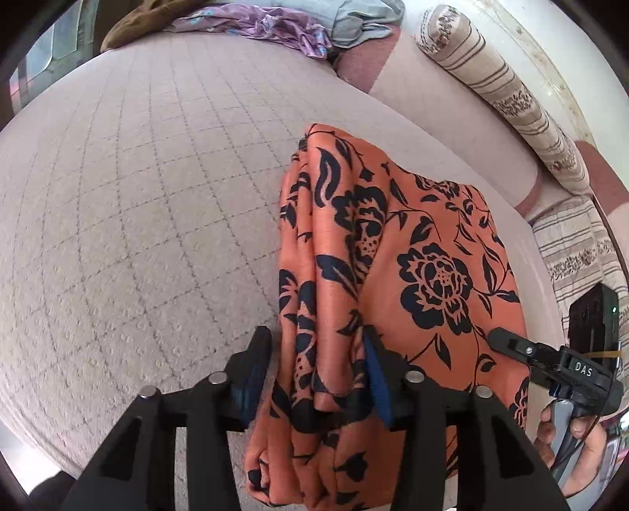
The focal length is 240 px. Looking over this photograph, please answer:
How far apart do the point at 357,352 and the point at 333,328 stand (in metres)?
0.016

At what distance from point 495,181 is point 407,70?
1.430 feet

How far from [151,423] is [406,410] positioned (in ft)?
0.256

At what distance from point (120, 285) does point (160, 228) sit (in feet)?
0.171

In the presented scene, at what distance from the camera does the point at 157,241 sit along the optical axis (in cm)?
14.4

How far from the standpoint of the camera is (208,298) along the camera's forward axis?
0.140m

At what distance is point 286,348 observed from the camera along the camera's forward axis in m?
0.108

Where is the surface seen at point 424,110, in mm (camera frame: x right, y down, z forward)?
(278, -384, 462)

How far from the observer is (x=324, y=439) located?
0.088 meters

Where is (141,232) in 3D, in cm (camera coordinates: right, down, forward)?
(-12.2, -2.4, 14.2)

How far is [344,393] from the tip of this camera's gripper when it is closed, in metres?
0.044

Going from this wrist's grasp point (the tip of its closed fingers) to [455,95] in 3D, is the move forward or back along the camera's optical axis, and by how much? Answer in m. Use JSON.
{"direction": "forward", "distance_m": 0.285}

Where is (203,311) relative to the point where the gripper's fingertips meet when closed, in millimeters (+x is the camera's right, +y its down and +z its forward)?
(-66, -8, 4)

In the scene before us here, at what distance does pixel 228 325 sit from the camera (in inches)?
5.30

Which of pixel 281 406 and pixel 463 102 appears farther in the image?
pixel 463 102

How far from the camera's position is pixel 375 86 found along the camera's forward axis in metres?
0.441

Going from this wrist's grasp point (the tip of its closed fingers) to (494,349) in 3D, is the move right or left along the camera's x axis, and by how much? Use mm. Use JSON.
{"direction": "right", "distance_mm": 151}

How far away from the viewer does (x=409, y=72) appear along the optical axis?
0.399m

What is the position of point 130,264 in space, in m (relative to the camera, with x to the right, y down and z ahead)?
(-0.121, -0.001, 0.129)

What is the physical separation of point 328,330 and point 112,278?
0.140m

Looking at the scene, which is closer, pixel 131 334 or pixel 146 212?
pixel 131 334

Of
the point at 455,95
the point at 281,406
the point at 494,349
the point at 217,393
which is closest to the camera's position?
the point at 217,393

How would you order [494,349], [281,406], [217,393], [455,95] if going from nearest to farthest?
1. [217,393]
2. [281,406]
3. [494,349]
4. [455,95]

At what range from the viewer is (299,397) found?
94mm

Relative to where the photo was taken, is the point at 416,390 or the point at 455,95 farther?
the point at 455,95

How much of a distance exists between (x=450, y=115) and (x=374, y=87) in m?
0.212

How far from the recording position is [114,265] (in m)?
0.123
